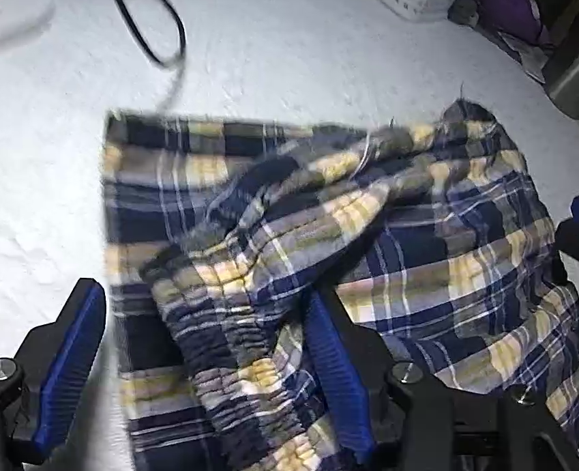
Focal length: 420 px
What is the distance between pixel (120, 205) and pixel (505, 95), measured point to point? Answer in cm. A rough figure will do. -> about 37 cm
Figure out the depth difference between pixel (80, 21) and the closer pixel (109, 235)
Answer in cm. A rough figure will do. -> about 5 cm
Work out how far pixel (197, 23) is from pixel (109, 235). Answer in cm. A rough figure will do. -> about 16 cm
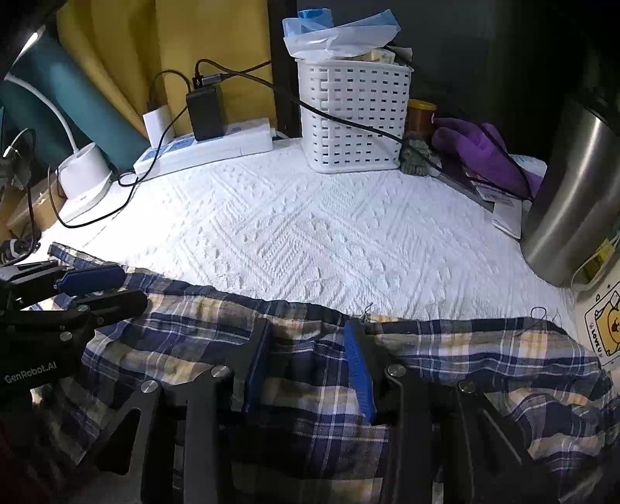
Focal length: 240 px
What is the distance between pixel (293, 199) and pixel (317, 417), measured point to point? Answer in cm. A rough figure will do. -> about 17 cm
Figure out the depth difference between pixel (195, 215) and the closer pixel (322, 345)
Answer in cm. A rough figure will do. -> about 8 cm
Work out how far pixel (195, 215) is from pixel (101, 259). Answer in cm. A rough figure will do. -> about 11 cm
